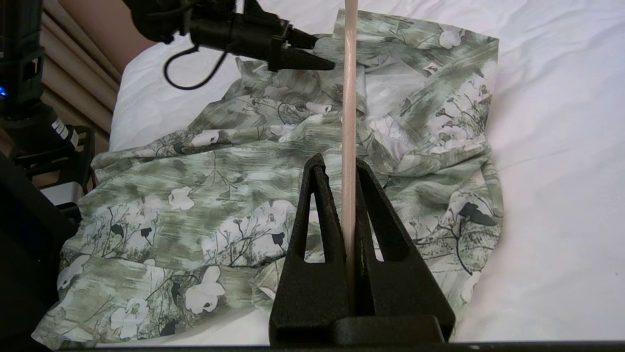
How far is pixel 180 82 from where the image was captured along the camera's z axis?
71.7 centimetres

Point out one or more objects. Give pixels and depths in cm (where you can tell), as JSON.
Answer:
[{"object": "hanger wire", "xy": [350, 98]}, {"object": "shirt", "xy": [220, 195], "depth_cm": 42.5}]

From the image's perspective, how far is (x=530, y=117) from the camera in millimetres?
324

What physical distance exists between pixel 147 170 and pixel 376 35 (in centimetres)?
38.7

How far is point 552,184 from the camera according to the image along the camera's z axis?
0.900 ft

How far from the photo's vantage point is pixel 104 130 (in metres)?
1.589

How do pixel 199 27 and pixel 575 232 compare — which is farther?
pixel 199 27

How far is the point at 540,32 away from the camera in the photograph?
0.396 metres

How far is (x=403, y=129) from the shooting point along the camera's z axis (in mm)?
374

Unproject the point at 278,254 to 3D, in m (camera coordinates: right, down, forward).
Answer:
(-0.035, 0.077, 0.313)

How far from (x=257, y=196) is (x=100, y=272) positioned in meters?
0.210

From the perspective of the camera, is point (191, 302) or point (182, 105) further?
point (182, 105)

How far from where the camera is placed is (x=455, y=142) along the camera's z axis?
32.3 cm

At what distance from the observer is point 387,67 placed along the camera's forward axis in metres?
0.461

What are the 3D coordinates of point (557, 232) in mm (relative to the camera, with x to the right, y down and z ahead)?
(200, 45, 251)

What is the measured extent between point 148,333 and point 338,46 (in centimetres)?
43.0

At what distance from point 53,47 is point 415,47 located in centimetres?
156.7

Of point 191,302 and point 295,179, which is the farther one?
point 295,179
